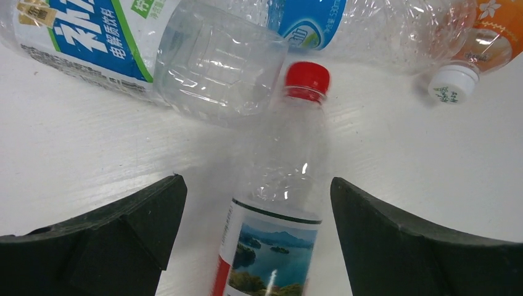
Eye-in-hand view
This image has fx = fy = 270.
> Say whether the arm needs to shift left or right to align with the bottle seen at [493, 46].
Right, no doubt.
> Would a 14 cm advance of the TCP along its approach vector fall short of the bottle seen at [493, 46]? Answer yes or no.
No.
